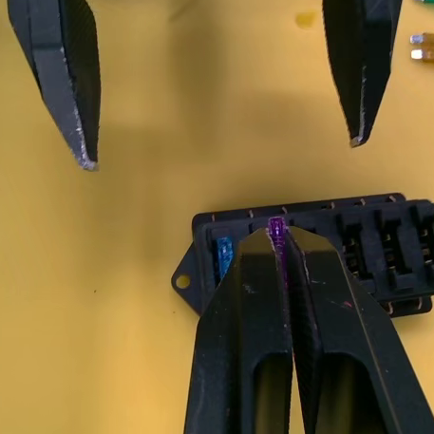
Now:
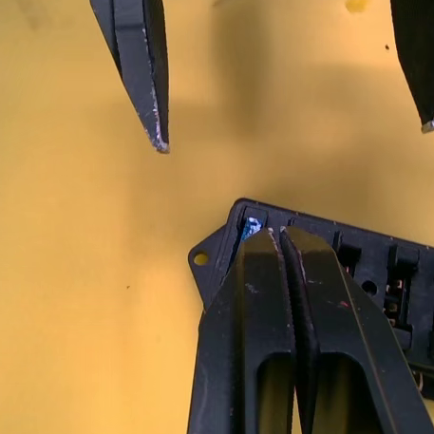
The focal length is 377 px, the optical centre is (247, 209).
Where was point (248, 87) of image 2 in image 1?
[204, 102]
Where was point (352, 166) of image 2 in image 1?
[299, 176]
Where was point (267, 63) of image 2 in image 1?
[221, 78]
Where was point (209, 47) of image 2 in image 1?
[166, 62]
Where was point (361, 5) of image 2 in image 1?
[309, 20]
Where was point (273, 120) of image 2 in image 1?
[228, 134]
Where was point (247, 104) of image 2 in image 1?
[203, 119]
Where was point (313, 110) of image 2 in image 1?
[265, 124]
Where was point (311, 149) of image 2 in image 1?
[263, 161]
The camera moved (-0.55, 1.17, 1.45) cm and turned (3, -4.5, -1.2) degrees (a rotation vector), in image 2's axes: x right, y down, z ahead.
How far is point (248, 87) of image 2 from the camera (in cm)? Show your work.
In image 1: (204, 102)
Lens distortion: small
Corrected for the turn = (204, 102) rotated by (-3, 4.5, 1.2) degrees = (236, 123)
Parallax in y = 123 - 87 = 36 px
Pixels from centre = 123 - 209 = -86 px
Depth = (focal length · move down - pixels from centre · move ahead) / parallax = (377 · 1.17 - (-86) · 1.45) / 36 = (441.09 - (-124.7)) / 36 = 565.79 / 36 = 15.7 cm
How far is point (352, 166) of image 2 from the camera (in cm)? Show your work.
In image 1: (299, 176)
Lens distortion: small
Corrected for the turn = (299, 176) rotated by (-3, 4.5, 1.2) degrees = (330, 197)
Parallax in y = 197 - 166 = 31 px
Pixels from centre = 197 - 209 = -12 px
Depth = (focal length · move down - pixels from centre · move ahead) / parallax = (377 · 1.17 - (-12) · 1.45) / 31 = (441.09 - (-17.4)) / 31 = 458.49 / 31 = 14.8 cm
